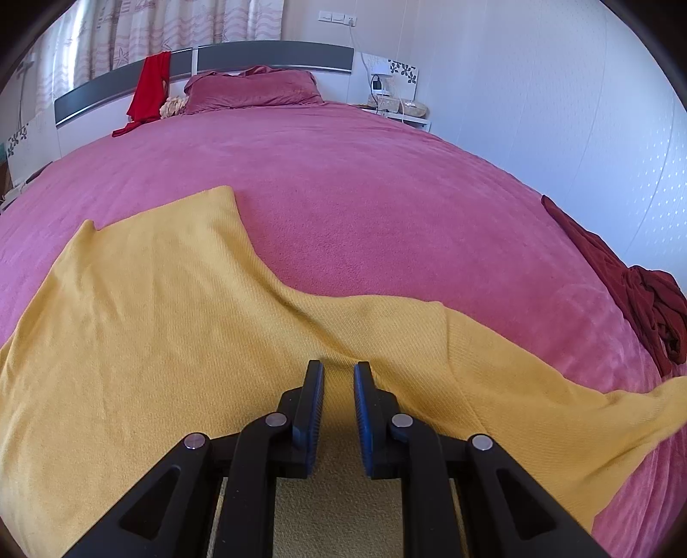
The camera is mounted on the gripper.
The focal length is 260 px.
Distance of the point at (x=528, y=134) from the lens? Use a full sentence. Looking through the camera, the point at (x=528, y=134) is about 0.962 m away.
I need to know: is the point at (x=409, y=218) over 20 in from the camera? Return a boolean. false
